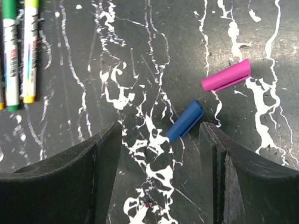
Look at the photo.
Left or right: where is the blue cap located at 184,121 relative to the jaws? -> Right
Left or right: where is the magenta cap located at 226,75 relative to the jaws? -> Right
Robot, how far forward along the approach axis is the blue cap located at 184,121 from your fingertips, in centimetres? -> ~3.4 cm
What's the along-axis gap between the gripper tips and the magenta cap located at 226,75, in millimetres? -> ~53 mm
